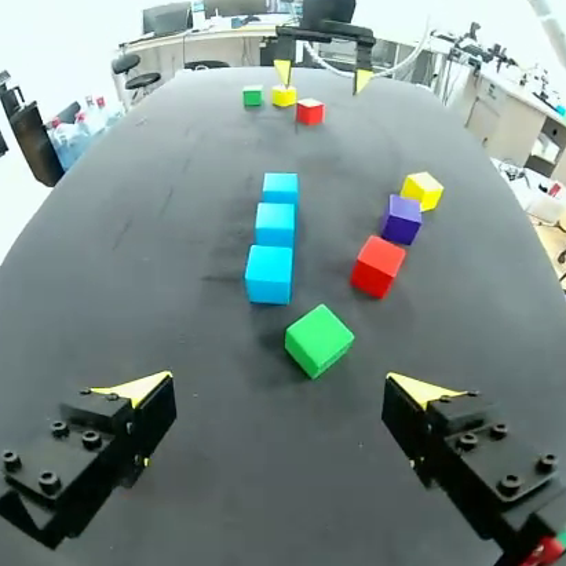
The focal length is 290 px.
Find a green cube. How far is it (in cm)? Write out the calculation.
Position in the image: (317, 338)
Endpoints: (300, 319), (337, 362)
Size in pixels = sqrt((337 - 300)^2 + (362 - 319)^2) = 57 px
True size ≈ 3.4 cm
Depth = focal length * true size / size in pixels = 290 * 3.4 / 57 = 17.3 cm
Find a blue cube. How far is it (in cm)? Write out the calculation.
Position in the image: (269, 265)
Endpoints: (267, 303), (270, 247)
Size in pixels = sqrt((270 - 267)^2 + (303 - 247)^2) = 56 px
True size ≈ 4.1 cm
Depth = focal length * true size / size in pixels = 290 * 4.1 / 56 = 21.2 cm
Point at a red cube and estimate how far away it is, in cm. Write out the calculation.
Position in the image: (379, 259)
Endpoints: (364, 290), (388, 242)
Size in pixels = sqrt((388 - 364)^2 + (290 - 242)^2) = 54 px
True size ≈ 4.1 cm
Depth = focal length * true size / size in pixels = 290 * 4.1 / 54 = 22.0 cm
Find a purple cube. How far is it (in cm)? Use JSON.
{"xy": [404, 218], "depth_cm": 22.8}
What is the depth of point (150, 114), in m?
0.447
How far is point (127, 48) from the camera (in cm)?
184.1
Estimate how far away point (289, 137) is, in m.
0.369
